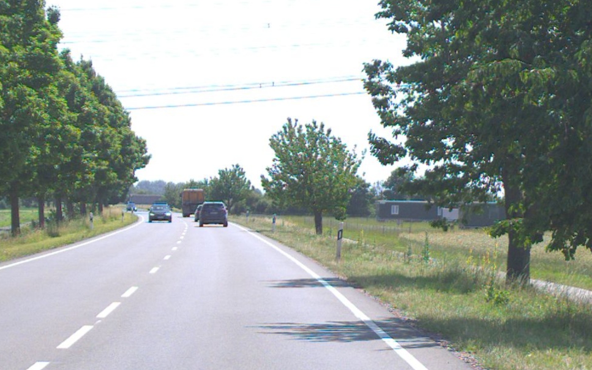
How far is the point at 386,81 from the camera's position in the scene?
44.1 m

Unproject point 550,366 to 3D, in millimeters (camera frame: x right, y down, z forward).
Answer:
(2348, 1660, 19366)

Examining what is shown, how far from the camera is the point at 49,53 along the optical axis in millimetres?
64598

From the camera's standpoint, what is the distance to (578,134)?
85.3 feet

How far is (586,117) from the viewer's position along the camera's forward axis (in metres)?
24.6

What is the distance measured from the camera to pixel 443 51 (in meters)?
40.8

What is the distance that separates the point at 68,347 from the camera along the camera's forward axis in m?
21.6

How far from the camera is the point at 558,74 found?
2360 centimetres

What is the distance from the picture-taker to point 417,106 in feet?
146

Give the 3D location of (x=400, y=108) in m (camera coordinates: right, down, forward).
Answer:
(2.19, -1.60, 44.18)

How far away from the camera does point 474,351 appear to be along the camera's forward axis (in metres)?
21.6

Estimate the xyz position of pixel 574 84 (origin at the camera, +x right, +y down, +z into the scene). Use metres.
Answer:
(3.38, -1.21, 25.46)
